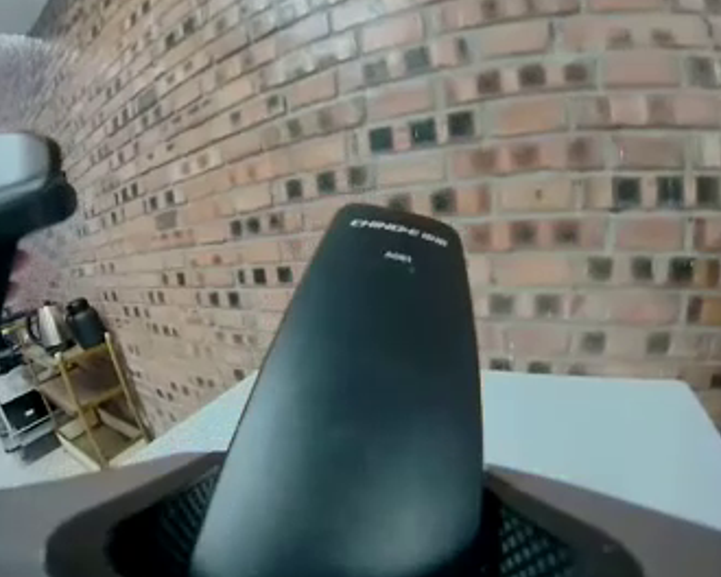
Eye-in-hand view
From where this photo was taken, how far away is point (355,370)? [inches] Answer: 3.7 in.
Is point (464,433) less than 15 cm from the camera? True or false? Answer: True.
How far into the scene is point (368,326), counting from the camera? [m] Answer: 0.101 m.
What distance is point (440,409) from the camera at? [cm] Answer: 9.2 cm.
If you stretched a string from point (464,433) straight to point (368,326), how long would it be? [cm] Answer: 4.3 cm.
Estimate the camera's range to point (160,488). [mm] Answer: 65 mm.
